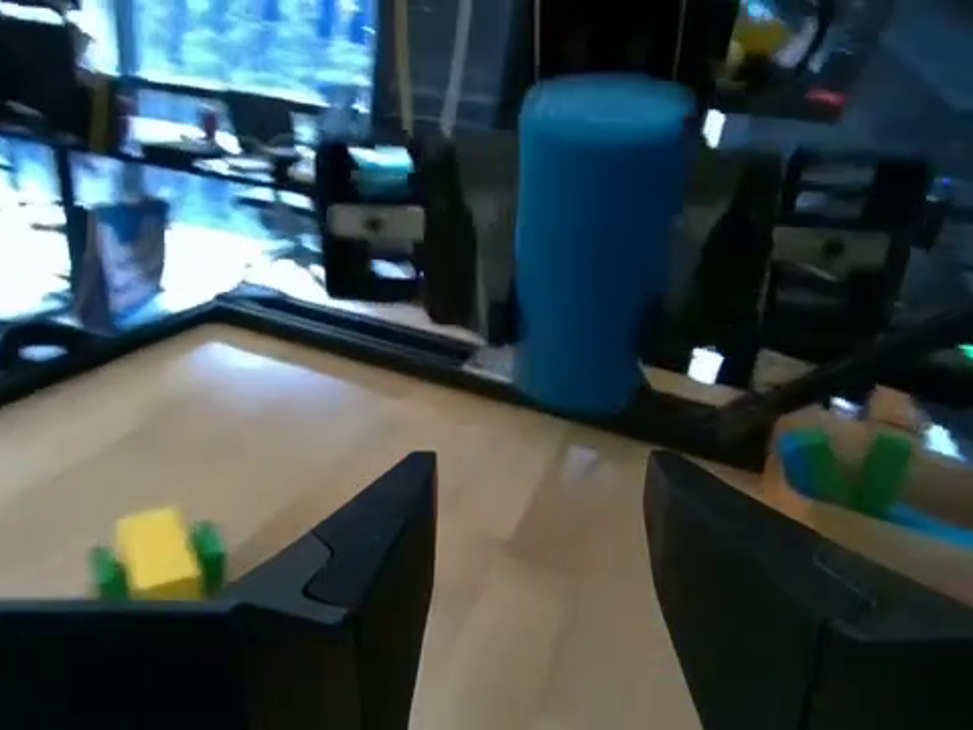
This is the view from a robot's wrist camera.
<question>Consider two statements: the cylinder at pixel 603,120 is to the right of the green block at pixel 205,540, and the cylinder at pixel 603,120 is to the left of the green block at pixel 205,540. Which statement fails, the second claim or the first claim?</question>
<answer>the second claim</answer>
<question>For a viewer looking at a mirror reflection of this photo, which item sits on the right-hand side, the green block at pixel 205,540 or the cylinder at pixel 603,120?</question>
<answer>the green block</answer>
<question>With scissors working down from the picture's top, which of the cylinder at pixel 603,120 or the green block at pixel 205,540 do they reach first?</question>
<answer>the cylinder</answer>
